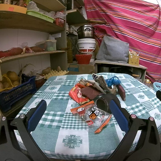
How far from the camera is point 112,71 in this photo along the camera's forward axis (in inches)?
46.26

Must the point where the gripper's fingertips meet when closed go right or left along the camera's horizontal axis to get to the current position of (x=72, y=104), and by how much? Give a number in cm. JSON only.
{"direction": "left", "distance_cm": 2.5}

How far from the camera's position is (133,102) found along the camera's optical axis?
0.266 meters

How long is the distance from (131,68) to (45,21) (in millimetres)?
1269

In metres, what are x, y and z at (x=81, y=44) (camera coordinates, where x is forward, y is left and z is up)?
(1.092, -0.014, 0.555)

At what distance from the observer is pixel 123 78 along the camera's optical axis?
0.565 metres

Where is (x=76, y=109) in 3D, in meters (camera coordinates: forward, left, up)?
(0.224, 0.012, -0.089)

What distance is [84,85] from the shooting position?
413 mm

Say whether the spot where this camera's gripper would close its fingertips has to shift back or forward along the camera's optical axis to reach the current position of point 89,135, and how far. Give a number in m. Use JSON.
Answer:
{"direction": "forward", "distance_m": 0.033}

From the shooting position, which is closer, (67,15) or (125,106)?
(125,106)

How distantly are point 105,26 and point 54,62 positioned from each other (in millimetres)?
1062

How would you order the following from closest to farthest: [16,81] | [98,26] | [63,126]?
[63,126] < [16,81] < [98,26]

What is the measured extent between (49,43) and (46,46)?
0.042 metres

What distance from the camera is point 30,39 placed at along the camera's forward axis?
1.947ft

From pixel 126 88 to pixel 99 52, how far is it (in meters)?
0.863

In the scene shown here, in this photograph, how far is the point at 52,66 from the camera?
102.4 centimetres

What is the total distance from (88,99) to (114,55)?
0.890 meters

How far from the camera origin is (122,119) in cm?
6.9

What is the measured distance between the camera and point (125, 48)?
33.36 inches

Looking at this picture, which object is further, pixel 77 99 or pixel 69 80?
pixel 69 80

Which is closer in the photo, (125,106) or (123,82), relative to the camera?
(125,106)

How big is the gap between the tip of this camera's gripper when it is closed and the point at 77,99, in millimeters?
170

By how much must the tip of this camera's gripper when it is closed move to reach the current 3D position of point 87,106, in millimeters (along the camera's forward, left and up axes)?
(99, -27, -51)

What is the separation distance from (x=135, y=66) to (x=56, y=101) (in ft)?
3.201

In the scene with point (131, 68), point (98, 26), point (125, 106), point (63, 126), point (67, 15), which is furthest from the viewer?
point (98, 26)

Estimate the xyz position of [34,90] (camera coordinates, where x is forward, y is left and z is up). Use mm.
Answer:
(515, 352, -78)

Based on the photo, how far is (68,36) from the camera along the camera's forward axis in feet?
3.683
